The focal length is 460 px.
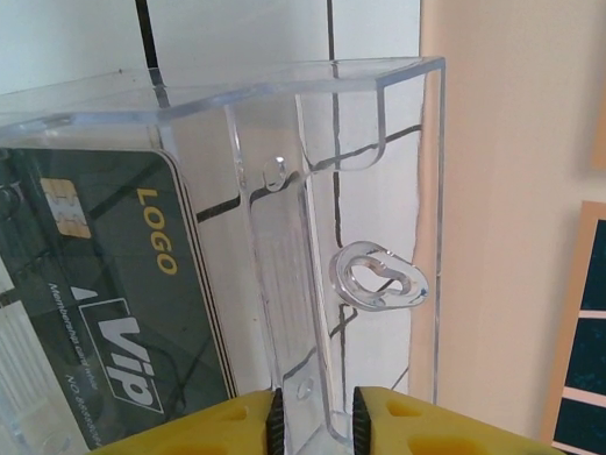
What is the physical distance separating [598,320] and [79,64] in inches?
13.61

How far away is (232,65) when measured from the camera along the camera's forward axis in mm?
171

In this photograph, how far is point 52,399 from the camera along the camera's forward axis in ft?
0.44

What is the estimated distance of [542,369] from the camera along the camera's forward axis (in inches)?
13.78

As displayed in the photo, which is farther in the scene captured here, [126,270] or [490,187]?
[490,187]

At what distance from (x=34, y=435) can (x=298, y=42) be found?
172 mm

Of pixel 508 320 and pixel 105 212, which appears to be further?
pixel 508 320

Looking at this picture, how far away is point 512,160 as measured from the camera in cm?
31.2

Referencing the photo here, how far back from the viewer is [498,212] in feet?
1.08

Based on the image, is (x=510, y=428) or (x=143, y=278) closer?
(x=143, y=278)

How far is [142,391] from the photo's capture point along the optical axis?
9.7 cm

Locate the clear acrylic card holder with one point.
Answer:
(401, 169)

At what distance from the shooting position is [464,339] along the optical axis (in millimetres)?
379

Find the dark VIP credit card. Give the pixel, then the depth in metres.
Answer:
[99, 308], 0.089 metres

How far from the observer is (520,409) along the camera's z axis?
1.223 ft

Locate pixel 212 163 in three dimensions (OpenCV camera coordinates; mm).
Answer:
(-33, -23, 168)

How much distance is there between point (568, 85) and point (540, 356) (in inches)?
7.86

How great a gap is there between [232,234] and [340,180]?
8.4 cm

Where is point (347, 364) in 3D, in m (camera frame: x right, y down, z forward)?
(0.028, 0.087, 0.288)
